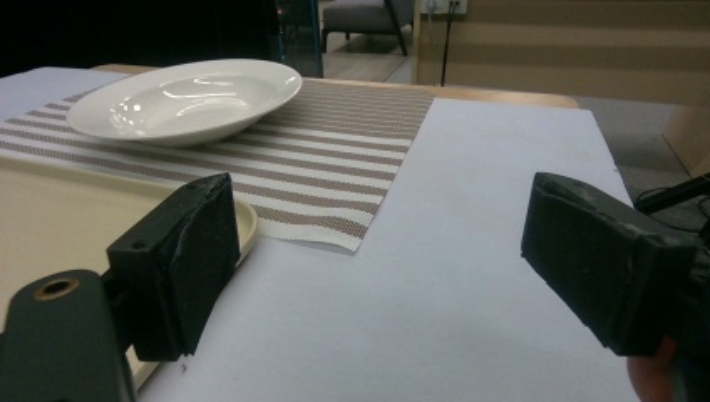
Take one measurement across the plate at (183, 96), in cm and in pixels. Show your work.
Actual span ≈ 19.9 cm
Edges: (70, 125), (301, 83)
Span in pixels = √((301 − 70)² + (125 − 83)²) = 235 px
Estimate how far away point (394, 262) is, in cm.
20.4
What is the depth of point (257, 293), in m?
0.19
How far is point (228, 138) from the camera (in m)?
0.34
